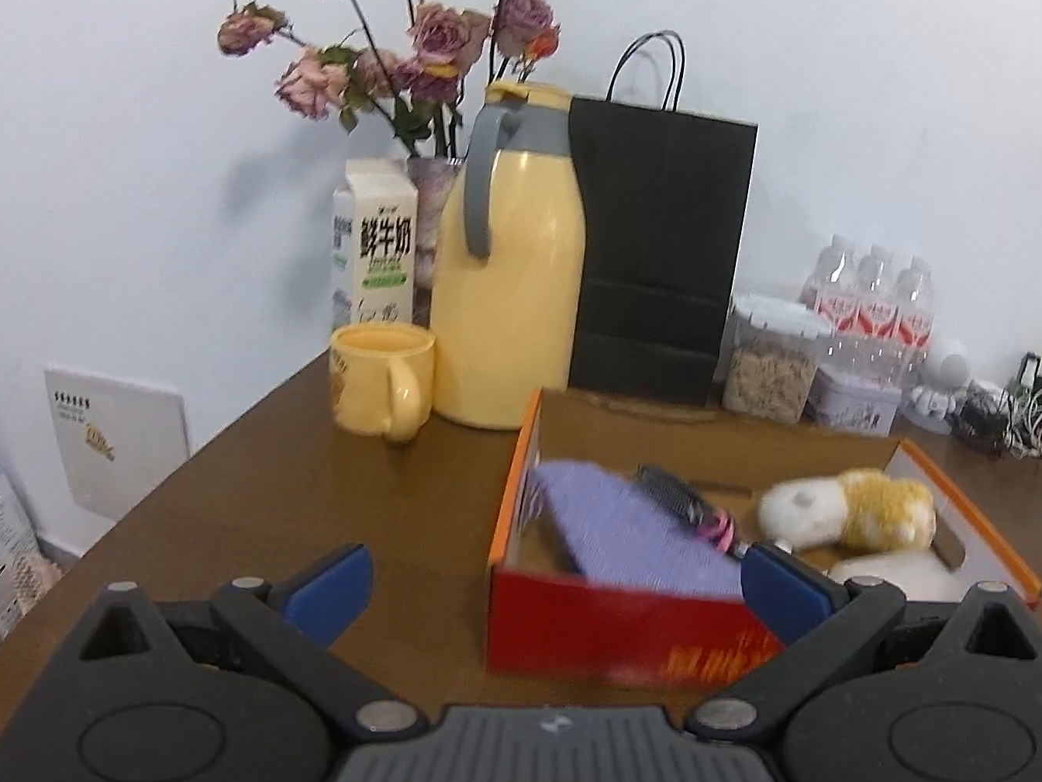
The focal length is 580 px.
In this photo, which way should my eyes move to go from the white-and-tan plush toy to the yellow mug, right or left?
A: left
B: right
A

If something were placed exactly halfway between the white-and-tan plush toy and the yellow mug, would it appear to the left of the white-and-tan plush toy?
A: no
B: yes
B

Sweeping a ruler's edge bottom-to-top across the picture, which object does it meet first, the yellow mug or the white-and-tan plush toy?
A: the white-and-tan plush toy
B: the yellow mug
A

